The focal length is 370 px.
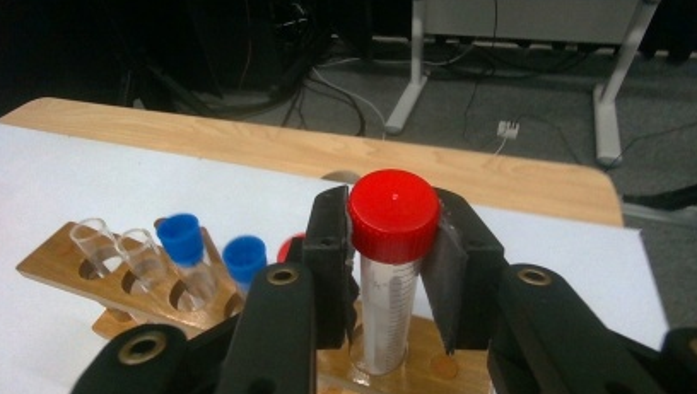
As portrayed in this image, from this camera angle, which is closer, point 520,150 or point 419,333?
point 419,333

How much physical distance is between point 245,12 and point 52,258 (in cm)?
140.7

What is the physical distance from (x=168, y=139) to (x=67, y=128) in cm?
16.5

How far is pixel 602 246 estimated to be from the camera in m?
0.28

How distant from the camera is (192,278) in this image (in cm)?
16.6

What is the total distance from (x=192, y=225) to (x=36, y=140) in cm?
44.8

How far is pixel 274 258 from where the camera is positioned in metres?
0.29

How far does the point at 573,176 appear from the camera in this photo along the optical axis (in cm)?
35.3

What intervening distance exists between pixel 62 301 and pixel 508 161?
0.41m

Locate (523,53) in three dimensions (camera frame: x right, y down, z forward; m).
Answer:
(0.867, -0.712, 1.831)

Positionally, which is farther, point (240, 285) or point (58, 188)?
point (58, 188)

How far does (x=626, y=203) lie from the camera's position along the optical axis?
1.12 meters

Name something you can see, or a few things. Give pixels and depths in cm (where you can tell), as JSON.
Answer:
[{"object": "red-capped tube", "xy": [393, 215]}, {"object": "wooden rack", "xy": [64, 258], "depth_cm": 19.6}]

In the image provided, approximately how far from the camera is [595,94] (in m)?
1.48

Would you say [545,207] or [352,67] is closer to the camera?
[545,207]

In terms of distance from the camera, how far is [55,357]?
24.8 cm

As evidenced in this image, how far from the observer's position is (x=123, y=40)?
1357mm

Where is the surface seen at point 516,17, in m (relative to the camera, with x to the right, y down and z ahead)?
(0.632, -0.674, 1.387)
